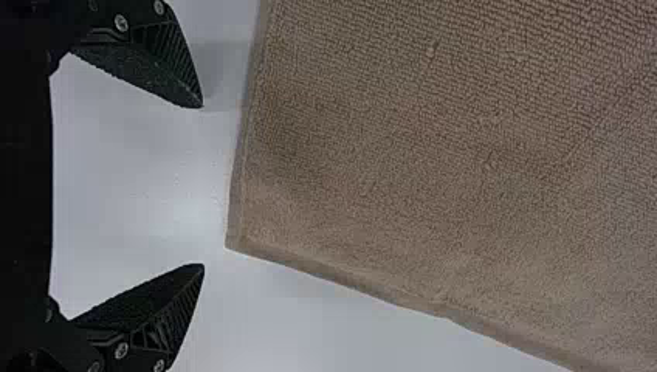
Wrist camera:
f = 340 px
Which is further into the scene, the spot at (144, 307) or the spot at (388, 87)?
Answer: spot at (388, 87)
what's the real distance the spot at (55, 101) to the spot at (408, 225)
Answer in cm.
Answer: 23.0
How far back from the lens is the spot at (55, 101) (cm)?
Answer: 20.6
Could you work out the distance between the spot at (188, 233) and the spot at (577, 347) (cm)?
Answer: 28.5
